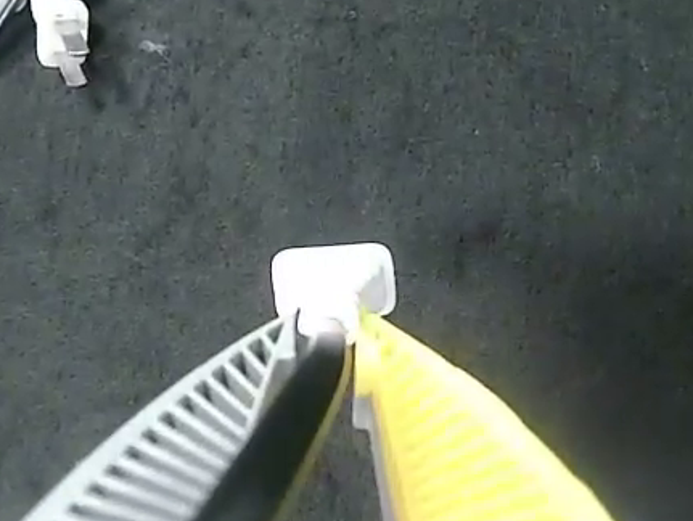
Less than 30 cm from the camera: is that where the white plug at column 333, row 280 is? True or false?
true
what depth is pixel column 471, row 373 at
20.4 cm from the camera.
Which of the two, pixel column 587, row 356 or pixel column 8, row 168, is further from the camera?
Pixel column 8, row 168.
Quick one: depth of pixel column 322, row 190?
21.8 cm, roughly.
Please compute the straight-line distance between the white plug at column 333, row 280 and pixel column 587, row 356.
~9.1 cm
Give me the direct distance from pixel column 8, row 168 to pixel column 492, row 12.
16.2 cm or so.
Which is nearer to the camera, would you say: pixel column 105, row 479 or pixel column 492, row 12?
Pixel column 105, row 479 is nearer.
